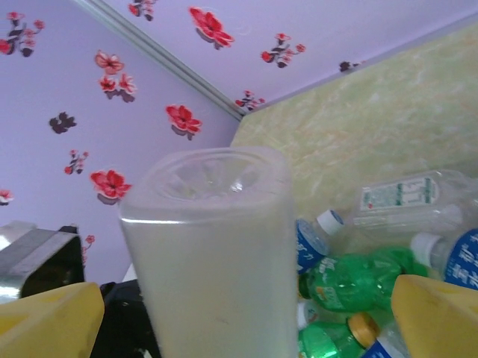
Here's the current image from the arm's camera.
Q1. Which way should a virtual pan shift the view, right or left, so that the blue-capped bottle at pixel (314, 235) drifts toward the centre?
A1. Right

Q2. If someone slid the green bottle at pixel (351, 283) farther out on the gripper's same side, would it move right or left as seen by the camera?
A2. Right

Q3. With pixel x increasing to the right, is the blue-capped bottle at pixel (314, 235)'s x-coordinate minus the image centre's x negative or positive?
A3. Positive

